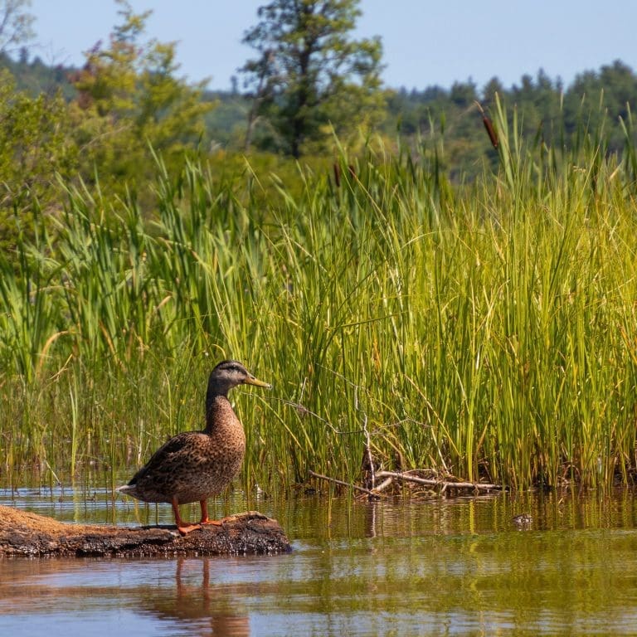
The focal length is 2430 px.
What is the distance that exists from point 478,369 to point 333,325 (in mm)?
965

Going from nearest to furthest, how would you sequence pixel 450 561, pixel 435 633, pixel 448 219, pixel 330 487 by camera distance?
pixel 435 633, pixel 450 561, pixel 330 487, pixel 448 219

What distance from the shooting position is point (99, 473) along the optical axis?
18.2 meters

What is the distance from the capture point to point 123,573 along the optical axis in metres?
10.1

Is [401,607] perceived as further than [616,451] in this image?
No

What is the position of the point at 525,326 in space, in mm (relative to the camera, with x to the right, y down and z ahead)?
(1260, 48, 14773)

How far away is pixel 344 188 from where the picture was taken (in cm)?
1997

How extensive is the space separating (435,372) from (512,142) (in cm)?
523

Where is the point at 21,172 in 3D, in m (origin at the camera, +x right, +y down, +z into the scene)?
(-4.27, -2.09, 34.81)

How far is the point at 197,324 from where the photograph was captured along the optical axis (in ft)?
60.7

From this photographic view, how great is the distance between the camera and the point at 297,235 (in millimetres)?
19156

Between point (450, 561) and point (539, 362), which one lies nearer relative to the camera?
point (450, 561)

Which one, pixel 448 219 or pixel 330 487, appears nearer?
pixel 330 487

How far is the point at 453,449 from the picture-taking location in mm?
15070

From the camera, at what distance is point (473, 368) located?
14.8 meters

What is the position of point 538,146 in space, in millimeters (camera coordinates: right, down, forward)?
(1511, -1181, 16641)

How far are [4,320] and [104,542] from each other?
13197mm

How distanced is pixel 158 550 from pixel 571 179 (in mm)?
6307

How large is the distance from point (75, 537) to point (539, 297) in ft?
16.6

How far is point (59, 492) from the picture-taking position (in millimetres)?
16203

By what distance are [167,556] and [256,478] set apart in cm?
482

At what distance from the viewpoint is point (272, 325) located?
623 inches

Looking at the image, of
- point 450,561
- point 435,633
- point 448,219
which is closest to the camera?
point 435,633
